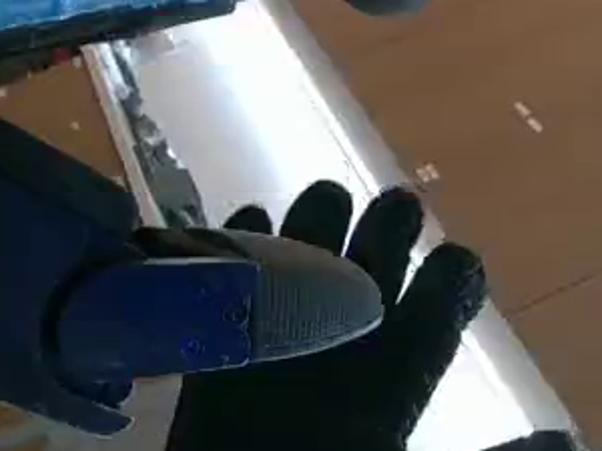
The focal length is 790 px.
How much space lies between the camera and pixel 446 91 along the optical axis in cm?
226.5

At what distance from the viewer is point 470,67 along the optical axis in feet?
7.51

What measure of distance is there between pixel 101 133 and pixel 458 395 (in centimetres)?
130.4

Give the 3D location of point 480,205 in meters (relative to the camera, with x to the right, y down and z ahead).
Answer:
(0.459, -0.055, 2.036)

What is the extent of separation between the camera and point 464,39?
7.717 ft

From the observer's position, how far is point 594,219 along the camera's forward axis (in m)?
1.93

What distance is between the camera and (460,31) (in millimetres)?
2378

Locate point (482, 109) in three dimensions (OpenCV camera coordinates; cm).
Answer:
(50.8, -32.8, 219.6)

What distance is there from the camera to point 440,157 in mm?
2148

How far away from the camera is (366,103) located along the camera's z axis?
2.31 m

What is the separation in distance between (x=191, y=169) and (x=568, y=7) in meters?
1.34

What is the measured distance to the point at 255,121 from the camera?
281.3cm

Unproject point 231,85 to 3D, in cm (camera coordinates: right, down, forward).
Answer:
(-26.2, -53.4, 294.5)

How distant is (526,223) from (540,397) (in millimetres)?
425

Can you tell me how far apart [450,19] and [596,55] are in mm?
458

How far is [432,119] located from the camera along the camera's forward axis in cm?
222.4

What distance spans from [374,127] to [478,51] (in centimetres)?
39.6

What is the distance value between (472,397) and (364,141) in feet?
2.69
